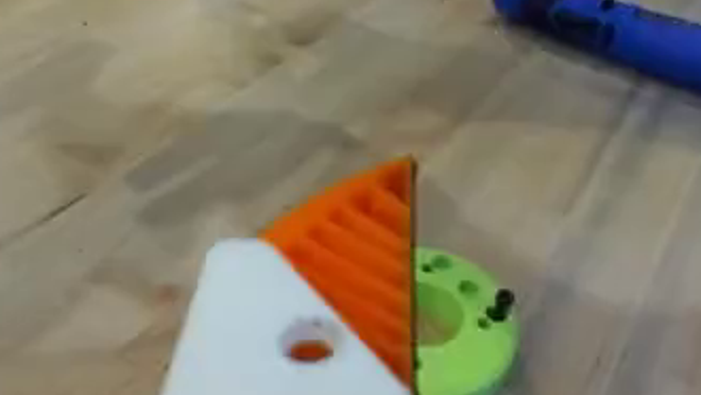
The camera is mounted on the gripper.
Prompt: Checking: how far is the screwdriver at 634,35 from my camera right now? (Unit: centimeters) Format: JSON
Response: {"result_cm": 55.3}

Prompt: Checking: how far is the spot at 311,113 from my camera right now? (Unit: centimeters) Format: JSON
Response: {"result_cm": 50.3}

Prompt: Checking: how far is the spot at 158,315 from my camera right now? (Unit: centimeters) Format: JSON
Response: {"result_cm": 37.0}

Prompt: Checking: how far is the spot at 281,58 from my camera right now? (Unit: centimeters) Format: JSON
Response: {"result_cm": 55.4}

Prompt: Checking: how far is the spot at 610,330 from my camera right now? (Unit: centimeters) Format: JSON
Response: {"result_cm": 37.9}

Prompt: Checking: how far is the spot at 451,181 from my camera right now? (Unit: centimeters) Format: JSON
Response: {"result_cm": 46.0}

